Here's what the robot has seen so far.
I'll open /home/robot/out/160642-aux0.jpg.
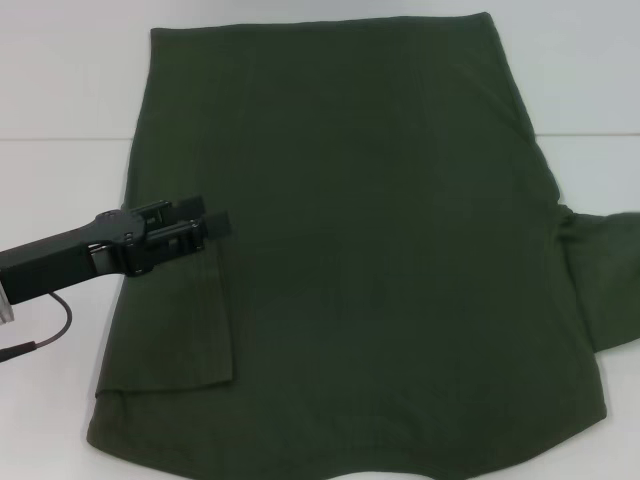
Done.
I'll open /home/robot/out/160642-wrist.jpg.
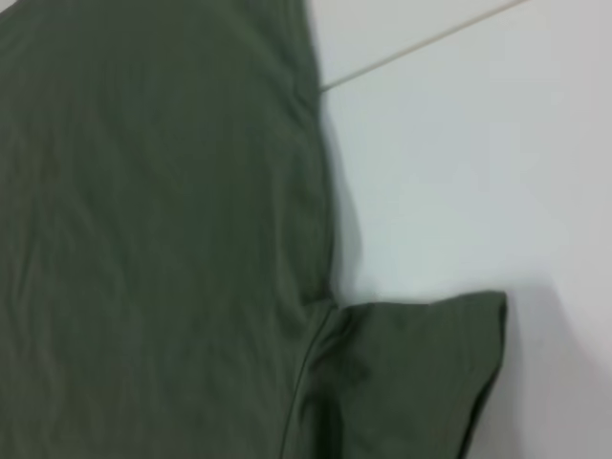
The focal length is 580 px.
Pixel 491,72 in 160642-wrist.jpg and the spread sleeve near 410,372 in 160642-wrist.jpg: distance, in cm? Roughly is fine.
16 cm.

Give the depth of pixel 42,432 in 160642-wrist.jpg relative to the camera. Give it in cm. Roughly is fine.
37 cm.

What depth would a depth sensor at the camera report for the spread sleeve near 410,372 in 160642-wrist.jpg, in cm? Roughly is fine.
27 cm.

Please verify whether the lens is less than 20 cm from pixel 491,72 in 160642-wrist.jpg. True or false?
False.

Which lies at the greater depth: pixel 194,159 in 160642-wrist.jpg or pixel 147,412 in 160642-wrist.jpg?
Pixel 194,159 in 160642-wrist.jpg.

